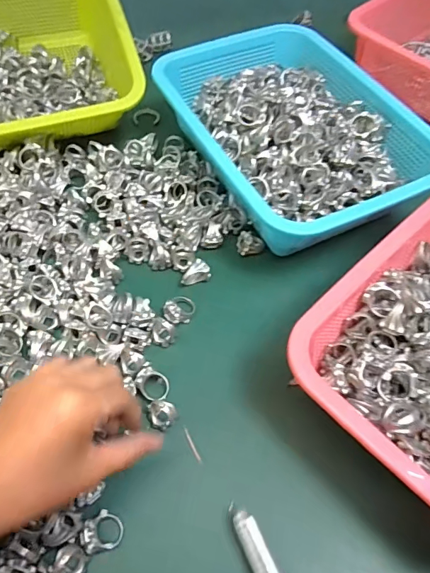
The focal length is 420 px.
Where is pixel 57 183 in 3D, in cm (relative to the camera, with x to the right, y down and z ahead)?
(-15.7, -10.3, 41.2)

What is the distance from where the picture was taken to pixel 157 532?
0.27m

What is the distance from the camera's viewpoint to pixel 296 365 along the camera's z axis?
263 mm

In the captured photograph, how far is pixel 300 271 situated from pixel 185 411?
164 millimetres

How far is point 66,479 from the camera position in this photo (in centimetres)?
19.9

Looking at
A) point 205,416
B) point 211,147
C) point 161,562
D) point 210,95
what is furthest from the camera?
point 210,95

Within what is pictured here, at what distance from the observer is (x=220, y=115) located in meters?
0.41

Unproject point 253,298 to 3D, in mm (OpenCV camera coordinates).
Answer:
(32, 11, 372)

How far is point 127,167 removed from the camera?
0.43m

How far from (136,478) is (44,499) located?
10.1 centimetres

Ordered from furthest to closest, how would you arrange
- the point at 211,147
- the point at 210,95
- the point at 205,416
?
the point at 210,95, the point at 211,147, the point at 205,416

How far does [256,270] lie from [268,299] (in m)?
0.03

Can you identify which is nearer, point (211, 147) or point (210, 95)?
point (211, 147)

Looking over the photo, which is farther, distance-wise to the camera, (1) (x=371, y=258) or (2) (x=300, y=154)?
(2) (x=300, y=154)

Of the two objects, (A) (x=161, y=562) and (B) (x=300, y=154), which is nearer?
(A) (x=161, y=562)

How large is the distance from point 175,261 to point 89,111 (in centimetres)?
18.1

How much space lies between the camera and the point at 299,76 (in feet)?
1.50

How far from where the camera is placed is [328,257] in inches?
15.59

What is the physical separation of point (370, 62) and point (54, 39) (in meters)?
0.39

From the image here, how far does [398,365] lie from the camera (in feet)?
0.92

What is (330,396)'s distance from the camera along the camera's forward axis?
0.838ft

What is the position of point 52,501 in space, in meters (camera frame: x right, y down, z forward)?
(-0.079, 0.103, 0.197)

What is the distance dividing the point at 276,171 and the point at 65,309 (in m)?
0.22
